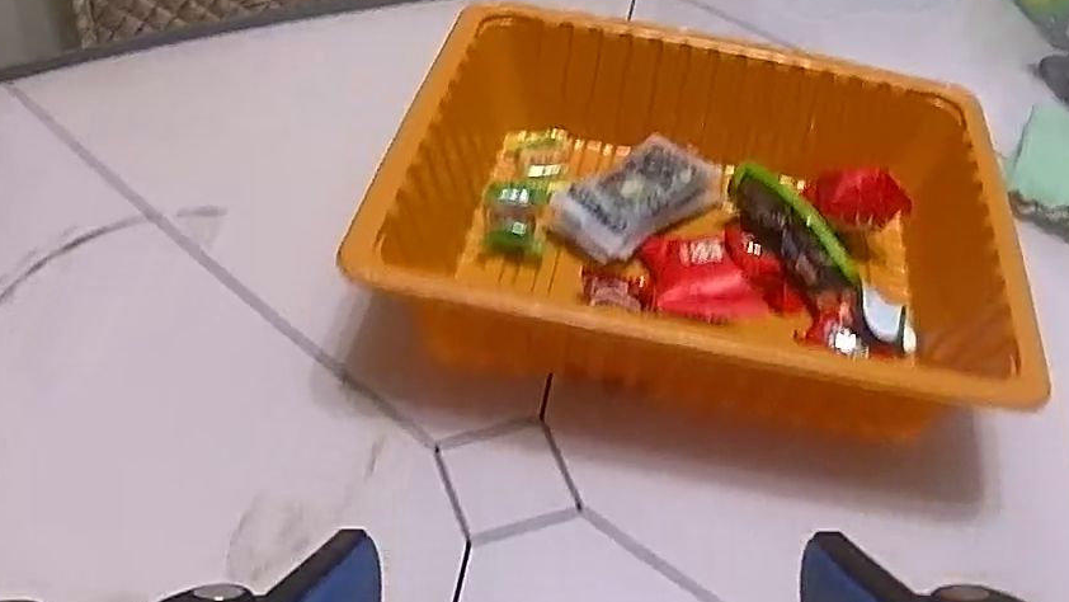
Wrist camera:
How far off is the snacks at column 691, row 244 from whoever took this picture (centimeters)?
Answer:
It's about 42.2 centimeters away.
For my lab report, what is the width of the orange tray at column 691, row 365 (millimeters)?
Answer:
Around 277 millimeters, I'd say.
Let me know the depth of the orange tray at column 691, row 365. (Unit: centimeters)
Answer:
It's roughly 36.6 centimeters from the lens.
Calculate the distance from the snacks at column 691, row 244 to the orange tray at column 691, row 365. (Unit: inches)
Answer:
Best guess: 3.0 inches.
